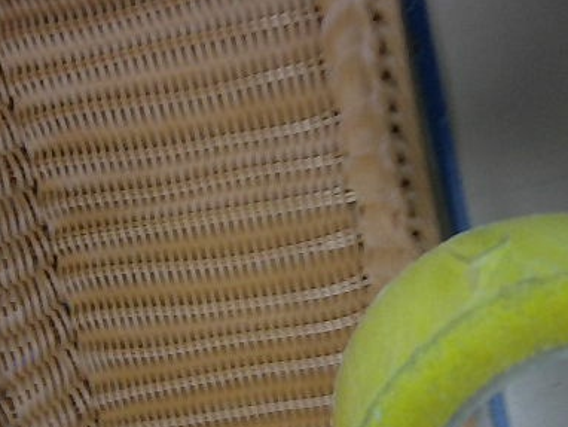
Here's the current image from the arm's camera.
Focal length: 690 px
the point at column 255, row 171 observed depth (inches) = 13.9
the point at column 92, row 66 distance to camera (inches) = 14.1
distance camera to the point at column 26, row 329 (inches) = 14.5
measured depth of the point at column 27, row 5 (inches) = 14.2
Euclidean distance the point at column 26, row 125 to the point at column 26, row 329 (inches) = 4.2
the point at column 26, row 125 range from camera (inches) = 14.7
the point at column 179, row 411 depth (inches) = 15.1
